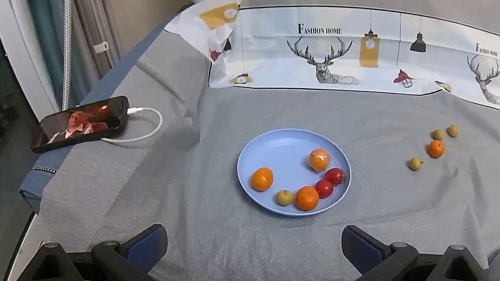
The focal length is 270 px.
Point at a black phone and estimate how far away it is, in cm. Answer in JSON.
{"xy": [104, 119], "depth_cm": 31.2}
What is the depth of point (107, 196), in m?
0.26
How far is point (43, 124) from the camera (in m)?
0.30
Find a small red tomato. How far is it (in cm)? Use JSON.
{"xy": [325, 189], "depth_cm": 40.5}
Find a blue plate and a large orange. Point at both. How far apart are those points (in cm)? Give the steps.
Blue plate: pixel (285, 150), depth ≈ 48.3 cm
Large orange: pixel (307, 198), depth ≈ 38.8 cm
Offset across the image ≈ 7.9 cm
Depth offset = 48.3 − 38.8 = 9.5 cm
Straight-line distance = √(offset across the image² + depth offset²) = √(7.9² + 9.5²) = 12.4 cm
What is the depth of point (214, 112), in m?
0.58
